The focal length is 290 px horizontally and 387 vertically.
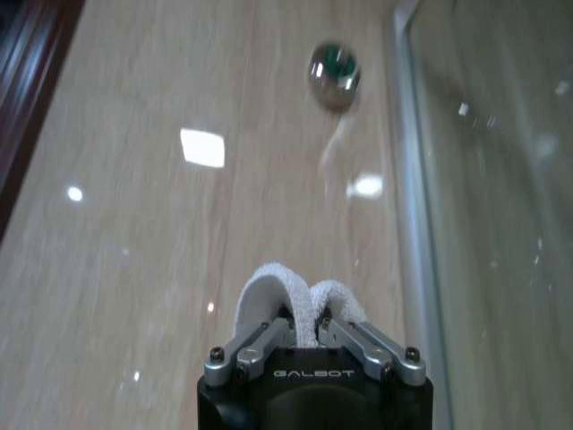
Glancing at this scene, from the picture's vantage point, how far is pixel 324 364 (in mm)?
123

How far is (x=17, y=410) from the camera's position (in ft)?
0.904

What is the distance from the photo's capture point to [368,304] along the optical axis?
369 mm

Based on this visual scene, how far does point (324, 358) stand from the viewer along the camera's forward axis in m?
0.126

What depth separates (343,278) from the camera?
14.68 inches

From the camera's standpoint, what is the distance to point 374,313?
0.368 m

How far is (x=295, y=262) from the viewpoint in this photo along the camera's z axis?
1.206ft

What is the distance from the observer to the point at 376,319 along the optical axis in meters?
0.365

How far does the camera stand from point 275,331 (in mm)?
137
